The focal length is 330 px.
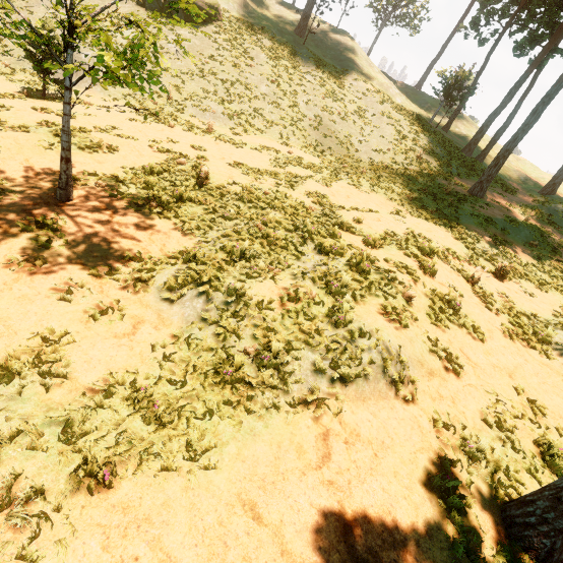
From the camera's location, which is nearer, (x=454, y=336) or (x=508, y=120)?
(x=454, y=336)

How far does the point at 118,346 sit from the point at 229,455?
2979 mm

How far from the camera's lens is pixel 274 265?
9363 mm

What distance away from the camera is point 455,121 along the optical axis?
4215cm

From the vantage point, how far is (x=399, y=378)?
6.92 m

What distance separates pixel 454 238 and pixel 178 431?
49.1 feet

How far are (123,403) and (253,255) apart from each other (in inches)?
206

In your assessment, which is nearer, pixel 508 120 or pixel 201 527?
pixel 201 527

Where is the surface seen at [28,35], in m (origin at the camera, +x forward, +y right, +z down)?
(7.07, -5.56, -5.46)

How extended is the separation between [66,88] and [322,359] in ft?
30.6

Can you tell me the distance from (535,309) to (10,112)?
23162 millimetres

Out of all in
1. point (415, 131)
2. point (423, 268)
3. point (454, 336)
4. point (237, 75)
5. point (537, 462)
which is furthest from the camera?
point (415, 131)

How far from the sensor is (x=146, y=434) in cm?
496

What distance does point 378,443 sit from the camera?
5.77 metres

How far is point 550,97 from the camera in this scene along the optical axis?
19129 mm

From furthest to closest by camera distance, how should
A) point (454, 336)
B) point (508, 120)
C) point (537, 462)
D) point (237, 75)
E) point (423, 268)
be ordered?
point (508, 120), point (237, 75), point (423, 268), point (454, 336), point (537, 462)

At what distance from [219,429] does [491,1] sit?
148ft

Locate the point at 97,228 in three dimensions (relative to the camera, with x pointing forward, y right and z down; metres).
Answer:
(9.44, -5.29, -1.56)

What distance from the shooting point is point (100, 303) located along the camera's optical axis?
7010 mm

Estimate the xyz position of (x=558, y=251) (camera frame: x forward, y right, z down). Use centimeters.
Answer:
(1779, 1558, -172)

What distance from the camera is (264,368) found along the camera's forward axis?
6.37 m

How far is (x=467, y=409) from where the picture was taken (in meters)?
7.16

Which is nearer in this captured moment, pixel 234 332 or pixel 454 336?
pixel 234 332
